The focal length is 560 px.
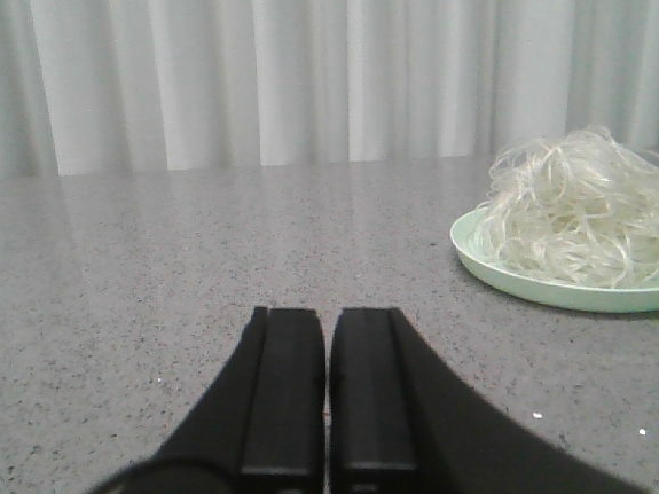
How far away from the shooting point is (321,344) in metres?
0.105

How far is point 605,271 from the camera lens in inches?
14.02

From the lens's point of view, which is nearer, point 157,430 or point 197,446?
point 197,446

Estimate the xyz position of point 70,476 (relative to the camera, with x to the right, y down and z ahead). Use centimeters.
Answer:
(-10.9, 9.6, 24.5)

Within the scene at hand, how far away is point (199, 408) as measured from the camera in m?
0.082

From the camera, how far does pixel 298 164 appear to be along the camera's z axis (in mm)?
800

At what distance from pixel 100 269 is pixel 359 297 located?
0.219 meters

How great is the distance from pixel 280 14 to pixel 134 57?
0.684 ft

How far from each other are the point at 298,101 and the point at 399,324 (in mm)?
710

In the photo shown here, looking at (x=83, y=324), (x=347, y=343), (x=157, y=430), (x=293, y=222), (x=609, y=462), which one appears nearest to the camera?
(x=347, y=343)

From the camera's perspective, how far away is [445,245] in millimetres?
469

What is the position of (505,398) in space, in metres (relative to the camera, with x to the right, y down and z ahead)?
(0.085, 0.073, 0.277)

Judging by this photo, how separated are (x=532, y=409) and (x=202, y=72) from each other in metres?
0.649

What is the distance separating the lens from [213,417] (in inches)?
3.15

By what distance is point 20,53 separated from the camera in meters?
0.769

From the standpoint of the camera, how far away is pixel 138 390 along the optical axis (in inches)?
11.83

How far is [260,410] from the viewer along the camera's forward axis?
0.271ft

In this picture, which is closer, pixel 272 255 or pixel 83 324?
pixel 83 324

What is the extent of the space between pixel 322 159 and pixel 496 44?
0.294m

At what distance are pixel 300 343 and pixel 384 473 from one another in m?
0.032

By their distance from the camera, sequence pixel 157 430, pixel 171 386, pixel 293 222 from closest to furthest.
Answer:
pixel 157 430
pixel 171 386
pixel 293 222

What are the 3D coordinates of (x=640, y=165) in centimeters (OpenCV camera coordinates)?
(20.7, -5.4, 37.4)

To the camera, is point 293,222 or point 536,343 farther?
point 293,222
